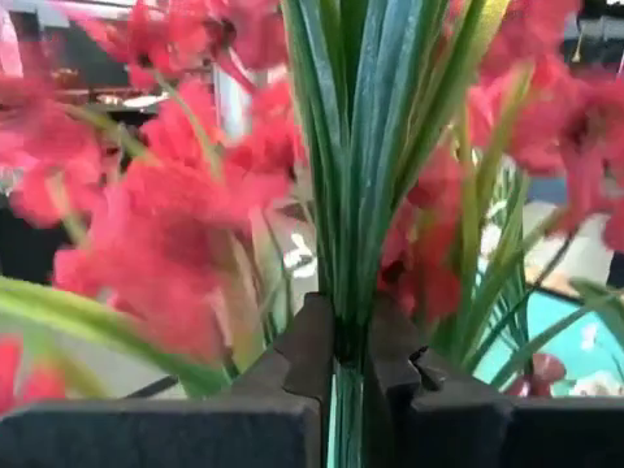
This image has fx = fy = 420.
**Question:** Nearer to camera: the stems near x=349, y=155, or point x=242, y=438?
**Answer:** point x=242, y=438

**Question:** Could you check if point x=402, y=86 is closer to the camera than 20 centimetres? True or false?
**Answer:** true

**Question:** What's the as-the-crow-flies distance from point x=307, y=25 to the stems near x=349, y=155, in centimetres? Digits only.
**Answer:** 2.8

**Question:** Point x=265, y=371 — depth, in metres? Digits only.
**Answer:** 0.065

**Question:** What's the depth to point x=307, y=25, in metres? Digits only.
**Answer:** 0.087

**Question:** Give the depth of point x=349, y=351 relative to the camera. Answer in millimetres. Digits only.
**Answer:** 91

